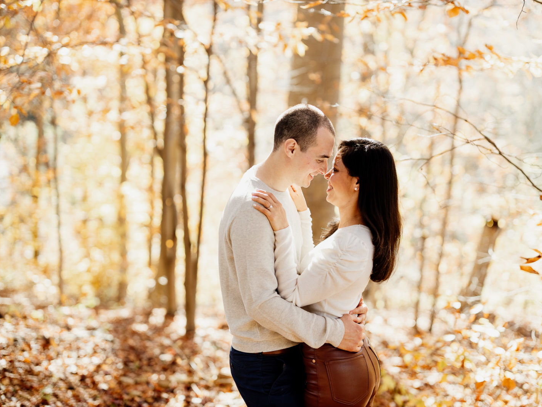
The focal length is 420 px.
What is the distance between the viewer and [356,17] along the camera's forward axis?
6.93 meters

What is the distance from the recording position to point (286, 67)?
11032mm

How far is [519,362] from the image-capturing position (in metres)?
3.89

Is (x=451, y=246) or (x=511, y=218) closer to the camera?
(x=511, y=218)

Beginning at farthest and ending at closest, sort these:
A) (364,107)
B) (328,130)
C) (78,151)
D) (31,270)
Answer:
1. (78,151)
2. (31,270)
3. (364,107)
4. (328,130)

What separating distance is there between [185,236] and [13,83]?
303 centimetres

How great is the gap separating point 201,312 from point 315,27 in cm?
663

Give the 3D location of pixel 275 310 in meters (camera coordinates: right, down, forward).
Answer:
(0.02, 0.51, 1.98)

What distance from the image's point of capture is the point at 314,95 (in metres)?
5.05

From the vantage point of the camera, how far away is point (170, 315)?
296 inches

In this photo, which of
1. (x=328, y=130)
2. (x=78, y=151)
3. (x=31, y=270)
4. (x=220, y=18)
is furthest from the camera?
(x=78, y=151)

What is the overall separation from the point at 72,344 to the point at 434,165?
10.3m

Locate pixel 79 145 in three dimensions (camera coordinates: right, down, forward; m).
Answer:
(-6.17, -1.86, 13.61)

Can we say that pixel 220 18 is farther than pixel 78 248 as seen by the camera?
No

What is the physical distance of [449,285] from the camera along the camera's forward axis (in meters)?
12.8

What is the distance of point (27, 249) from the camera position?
11.6 m

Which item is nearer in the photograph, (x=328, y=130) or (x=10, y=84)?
(x=328, y=130)

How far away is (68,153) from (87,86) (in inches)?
302

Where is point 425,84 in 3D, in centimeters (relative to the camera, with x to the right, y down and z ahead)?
(346, -267, 922)

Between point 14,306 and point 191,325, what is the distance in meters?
2.46

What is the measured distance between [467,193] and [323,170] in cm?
1199

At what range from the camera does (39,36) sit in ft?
13.5

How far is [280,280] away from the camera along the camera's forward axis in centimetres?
208
